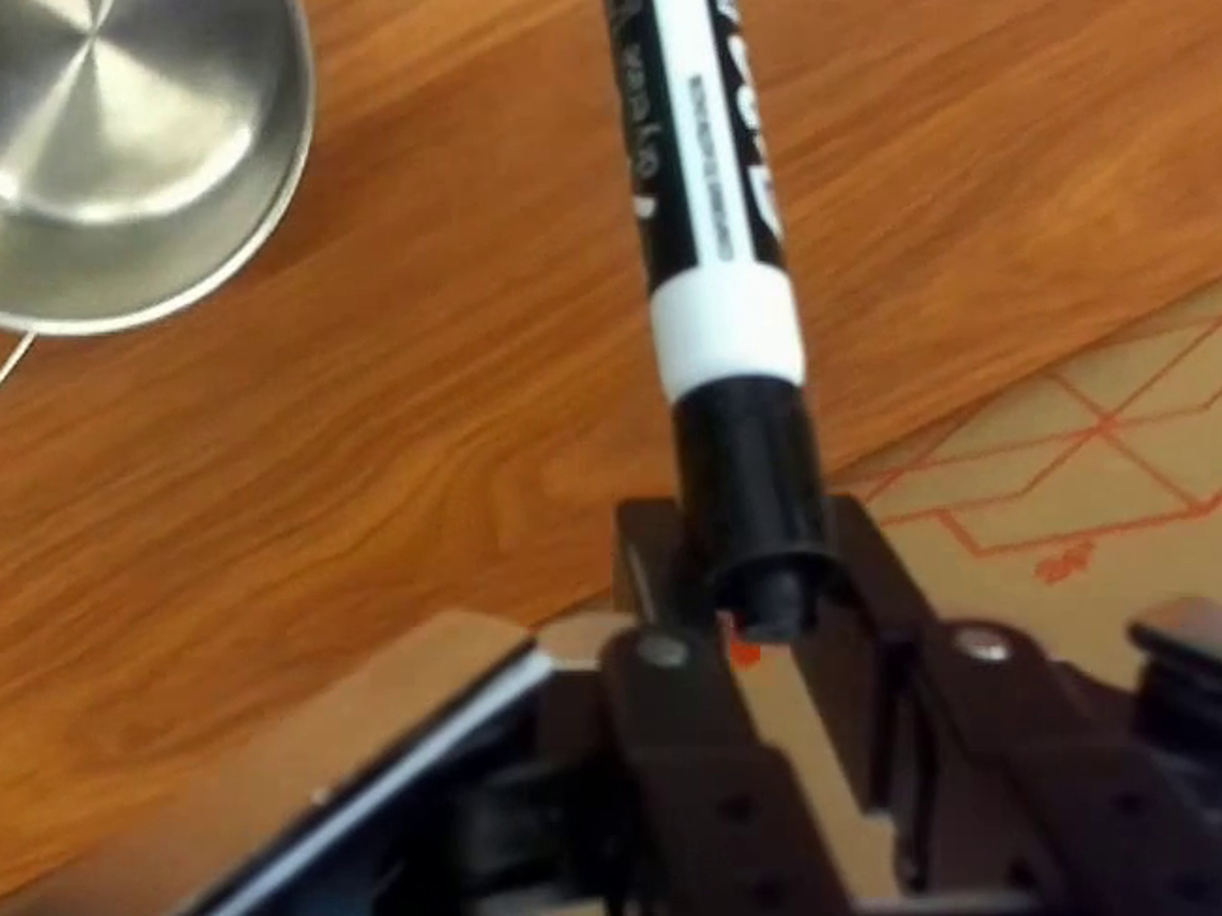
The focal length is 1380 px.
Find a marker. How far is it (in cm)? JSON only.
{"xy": [691, 119], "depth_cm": 17.3}
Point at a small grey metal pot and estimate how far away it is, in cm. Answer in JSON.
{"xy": [47, 34], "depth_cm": 31.7}
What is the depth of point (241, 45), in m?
0.322
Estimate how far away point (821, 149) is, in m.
0.360
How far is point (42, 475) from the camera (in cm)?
36.2
